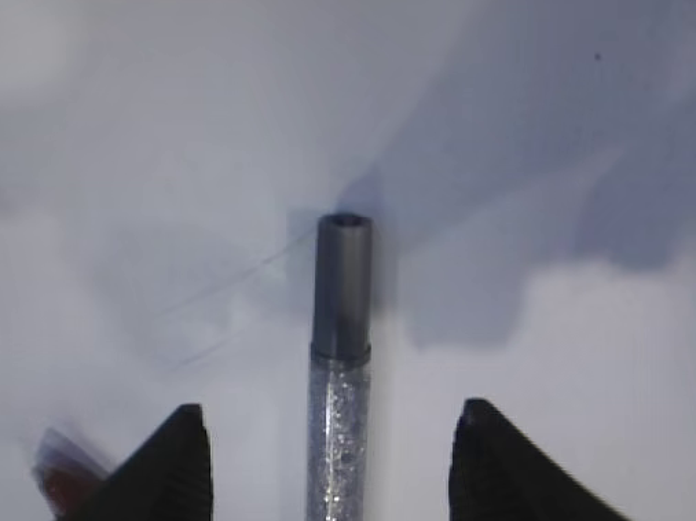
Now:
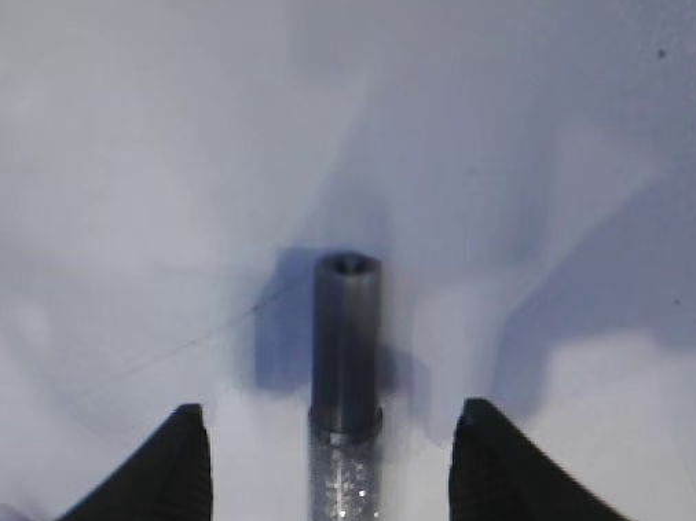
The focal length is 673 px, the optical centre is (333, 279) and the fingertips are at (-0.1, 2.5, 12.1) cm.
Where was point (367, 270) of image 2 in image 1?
[362, 224]
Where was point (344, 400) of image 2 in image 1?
[339, 330]
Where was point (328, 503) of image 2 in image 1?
[323, 421]
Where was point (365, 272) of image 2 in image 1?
[359, 226]
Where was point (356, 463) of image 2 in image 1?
[348, 386]
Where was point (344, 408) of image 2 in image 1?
[339, 337]
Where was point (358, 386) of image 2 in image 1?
[351, 318]
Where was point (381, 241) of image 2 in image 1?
[375, 202]
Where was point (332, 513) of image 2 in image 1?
[326, 429]
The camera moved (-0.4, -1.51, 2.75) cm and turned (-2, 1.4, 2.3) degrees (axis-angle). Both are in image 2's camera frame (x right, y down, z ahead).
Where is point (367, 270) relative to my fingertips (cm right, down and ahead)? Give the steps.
In image 1: (362, 224)
Lens distortion: small
Corrected for the turn = (362, 224) rotated by (2, -1.4, -2.3) degrees = (343, 200)
Disparity in y = 200 - 270 = -70 px
Pixels from centre = 200 - 279 = -79 px
Depth = (focal length * move down - pixels from centre * move ahead) / disparity = (673 * (-1.51) - (-79) * 2.75) / (-70) = (-1016.23 - (-217.25)) / (-70) = -798.98 / (-70) = 11.4 cm
Right of the camera = (x - centre x) * depth / focal length = (367 - 333) * 11.4 / 673 = 0.6 cm
Down from the camera = (y - centre y) * depth / focal length = (270 - 279) * 11.4 / 673 = -0.2 cm
Offset = (right, down, depth) - fingertips = (0.6, -0.2, 11.4) - (-0.1, 2.5, 12.1) = (0.7, -2.7, -0.7) cm
Between the fingers? no
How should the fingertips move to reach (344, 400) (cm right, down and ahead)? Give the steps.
In image 1: (339, 330)
Lens distortion: small
Corrected for the turn = (339, 330) rotated by (2, -1.4, -2.3) degrees = (324, 306)
Disparity in y = 306 - 400 = -94 px
Pixels from centre = 306 - 279 = 27 px
Depth = (focal length * move down - pixels from centre * move ahead) / disparity = (673 * (-1.51) - 27 * 2.75) / (-94) = (-1016.23 - 74.25) / (-94) = -1090.48 / (-94) = 11.6 cm
Right of the camera = (x - centre x) * depth / focal length = (344 - 333) * 11.6 / 673 = 0.2 cm
Down from the camera = (y - centre y) * depth / focal length = (400 - 279) * 11.6 / 673 = 2.1 cm
Offset = (right, down, depth) - fingertips = (0.2, 2.1, 11.6) - (-0.1, 2.5, 12.1) = (0.3, -0.4, -0.5) cm
Between the fingers? yes
